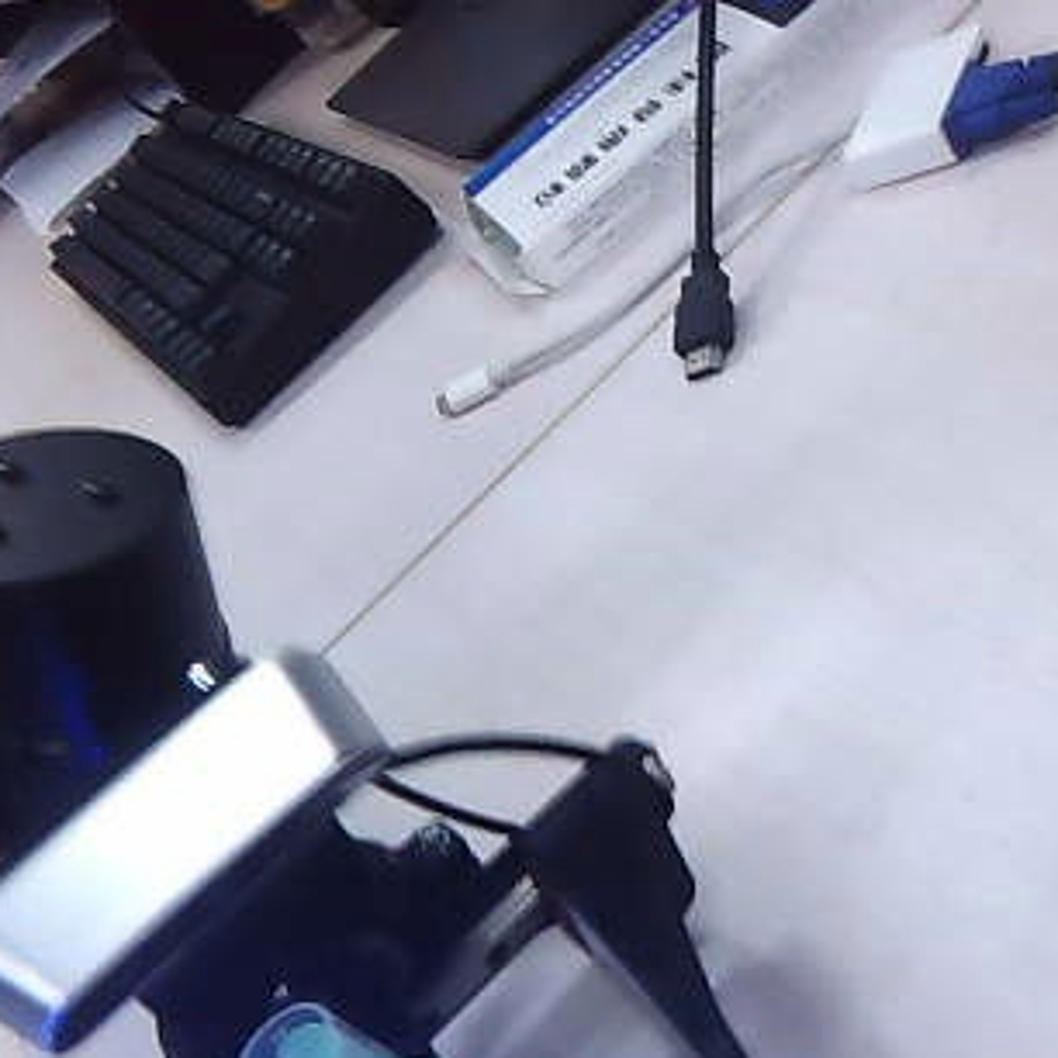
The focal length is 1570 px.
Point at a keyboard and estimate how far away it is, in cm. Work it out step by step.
Position in the image: (233, 243)
Edges: (140, 346), (325, 150)
Size in pixels = sqrt((325 - 140)^2 + (346 - 150)^2) = 270 px
Real size: about 12.4 cm
Depth = focal length * real size / size in pixels = 1570 * 12.4 / 270 = 72.1 cm
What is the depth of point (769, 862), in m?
0.386
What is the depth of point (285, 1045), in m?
0.235
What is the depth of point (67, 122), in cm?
110.4
